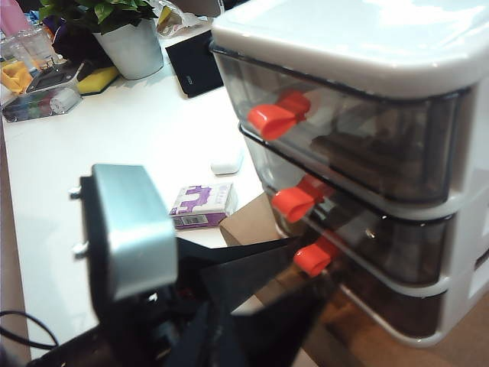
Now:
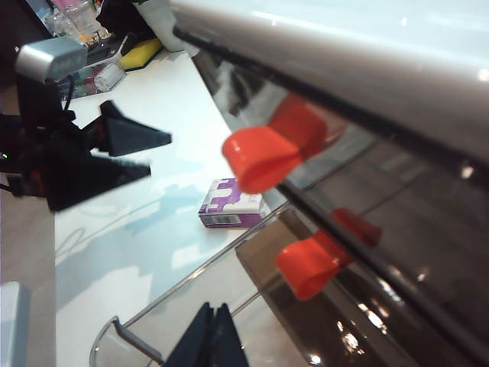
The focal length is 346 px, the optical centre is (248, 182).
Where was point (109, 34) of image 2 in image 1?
[64, 60]
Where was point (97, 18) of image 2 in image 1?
[53, 45]
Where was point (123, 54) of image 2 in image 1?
[79, 80]
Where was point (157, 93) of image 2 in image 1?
[116, 116]
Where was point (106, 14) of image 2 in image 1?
[63, 42]
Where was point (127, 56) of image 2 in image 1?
[84, 81]
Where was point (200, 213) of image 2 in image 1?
[171, 215]
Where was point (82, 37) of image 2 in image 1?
[33, 61]
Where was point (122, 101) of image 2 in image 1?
[80, 123]
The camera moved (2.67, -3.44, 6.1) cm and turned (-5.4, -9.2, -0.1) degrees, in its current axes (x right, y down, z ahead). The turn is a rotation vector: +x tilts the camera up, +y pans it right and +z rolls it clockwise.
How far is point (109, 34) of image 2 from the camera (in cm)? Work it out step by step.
Match in image 1: (64, 60)
Lens distortion: small
With the camera's turn undone = (64, 60) rotated by (5.4, 9.2, 0.1) degrees = (125, 32)
Parallax in x = 125 − 109 = 16 px
Pixels from centre = 125 − 248 = -123 px
Depth = (focal length × move right − pixels from centre × move ahead) ÷ parallax = (346 × 2.67 − (-123) × 6.1) ÷ 16 = (923.82 − (-750.3)) ÷ 16 = 1674.12 ÷ 16 = 104.6 cm
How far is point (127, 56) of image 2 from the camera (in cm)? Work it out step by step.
Match in image 1: (84, 81)
Lens distortion: small
With the camera's turn undone = (84, 81) rotated by (5.4, 9.2, 0.1) degrees = (144, 52)
Parallax in x = 144 − 127 = 17 px
Pixels from centre = 144 − 248 = -104 px
Depth = (focal length × move right − pixels from centre × move ahead) ÷ parallax = (346 × 2.67 − (-104) × 6.1) ÷ 17 = (923.82 − (-634.4)) ÷ 17 = 1558.22 ÷ 17 = 91.7 cm
